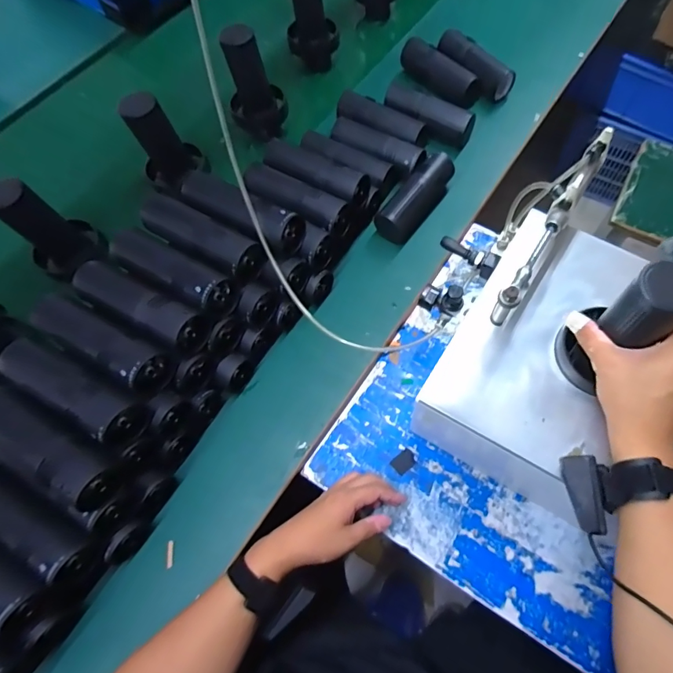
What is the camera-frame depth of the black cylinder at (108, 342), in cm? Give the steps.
Edge pixels: (33, 307), (165, 381)
Actual size across the line of sight ≈ 17.2 cm
Apparent size = √((165 − 33)² + (381 − 307)²) = 151 px
Focal length ≈ 420 px
Depth = focal length × actual size / apparent size = 420 × 17.2 / 151 = 47.8 cm
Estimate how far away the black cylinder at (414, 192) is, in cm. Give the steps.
Edge pixels: (449, 157), (382, 237)
Actual size across the line of sight ≈ 17.6 cm
Apparent size = √((449 − 382)² + (237 − 157)²) = 104 px
Depth = focal length × actual size / apparent size = 420 × 17.6 / 104 = 71.1 cm
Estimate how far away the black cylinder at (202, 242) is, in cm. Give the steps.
Edge pixels: (142, 206), (260, 267)
Actual size across the line of sight ≈ 17.1 cm
Apparent size = √((260 − 142)² + (267 − 206)²) = 133 px
Depth = focal length × actual size / apparent size = 420 × 17.1 / 133 = 54.0 cm
